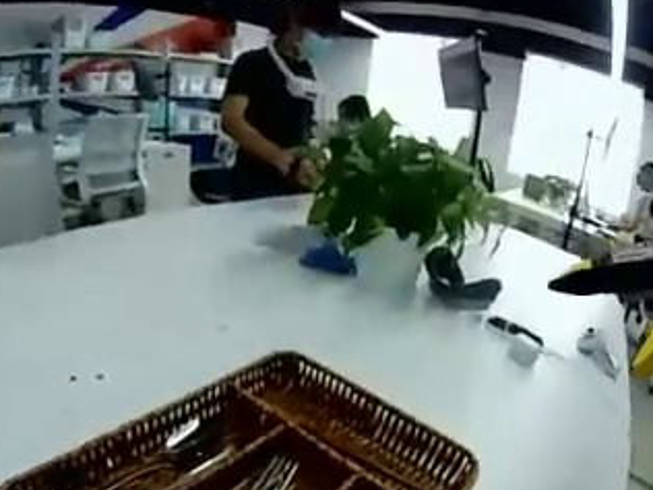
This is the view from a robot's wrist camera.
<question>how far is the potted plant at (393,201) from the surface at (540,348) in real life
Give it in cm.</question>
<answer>About 34.6 centimetres</answer>
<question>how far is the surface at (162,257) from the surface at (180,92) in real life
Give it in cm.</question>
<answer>About 471.0 centimetres</answer>
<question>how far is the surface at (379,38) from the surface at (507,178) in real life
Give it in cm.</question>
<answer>About 246.7 centimetres</answer>
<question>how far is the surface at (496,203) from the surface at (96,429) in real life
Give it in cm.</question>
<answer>About 319.0 centimetres</answer>
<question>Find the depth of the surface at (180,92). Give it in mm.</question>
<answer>About 4906 millimetres</answer>
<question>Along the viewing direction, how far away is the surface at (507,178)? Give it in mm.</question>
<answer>About 4824 millimetres</answer>
